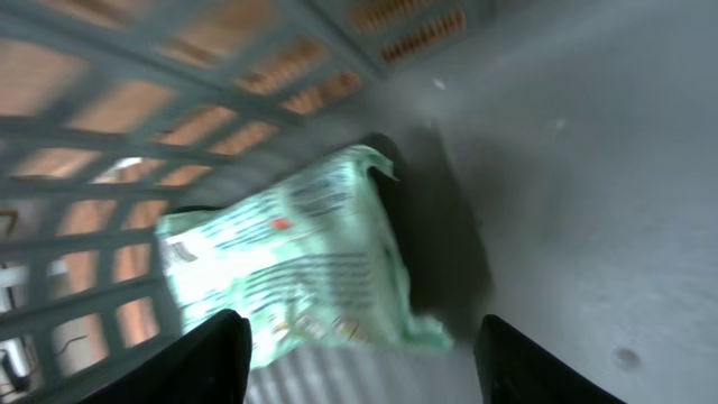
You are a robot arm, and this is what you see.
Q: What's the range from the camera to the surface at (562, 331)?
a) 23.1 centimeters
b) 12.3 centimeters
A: b
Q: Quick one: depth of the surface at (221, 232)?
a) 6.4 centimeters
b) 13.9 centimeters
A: b
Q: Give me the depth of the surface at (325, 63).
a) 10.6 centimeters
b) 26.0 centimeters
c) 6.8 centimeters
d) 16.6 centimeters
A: a
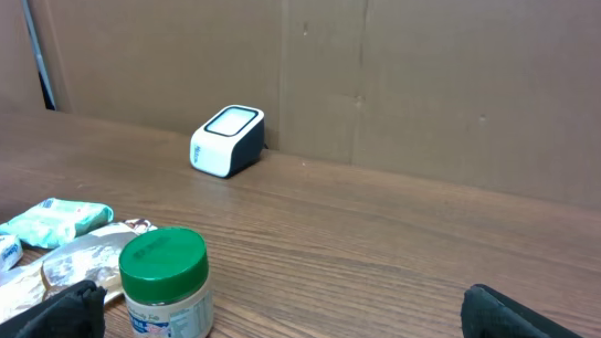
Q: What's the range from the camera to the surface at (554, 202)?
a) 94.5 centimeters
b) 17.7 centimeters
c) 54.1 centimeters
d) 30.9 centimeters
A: c
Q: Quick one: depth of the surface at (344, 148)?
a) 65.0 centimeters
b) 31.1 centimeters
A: a
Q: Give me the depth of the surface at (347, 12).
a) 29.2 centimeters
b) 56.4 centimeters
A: b
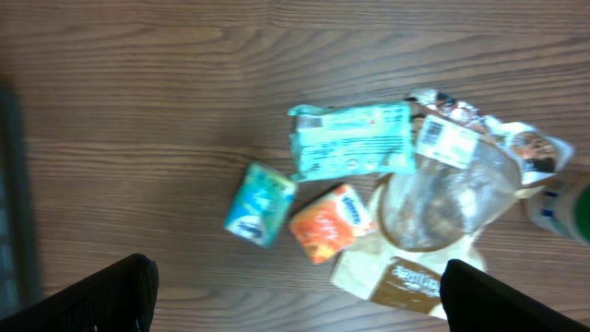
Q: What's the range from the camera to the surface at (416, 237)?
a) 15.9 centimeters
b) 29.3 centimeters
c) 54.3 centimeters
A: b
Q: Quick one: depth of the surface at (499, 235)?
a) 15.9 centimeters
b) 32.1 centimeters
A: b
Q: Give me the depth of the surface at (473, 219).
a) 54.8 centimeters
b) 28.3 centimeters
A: b
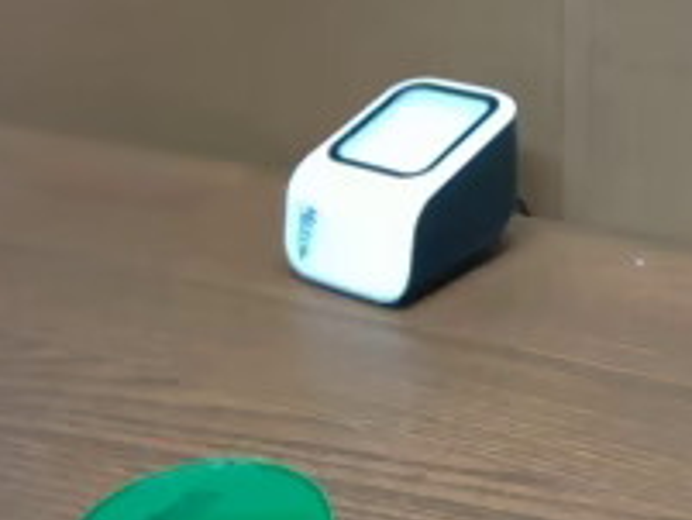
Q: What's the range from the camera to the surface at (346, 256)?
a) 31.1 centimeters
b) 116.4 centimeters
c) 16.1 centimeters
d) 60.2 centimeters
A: d
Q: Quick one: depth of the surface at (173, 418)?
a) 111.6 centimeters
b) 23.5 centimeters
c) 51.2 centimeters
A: c
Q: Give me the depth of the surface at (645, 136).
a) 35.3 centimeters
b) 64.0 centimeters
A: b
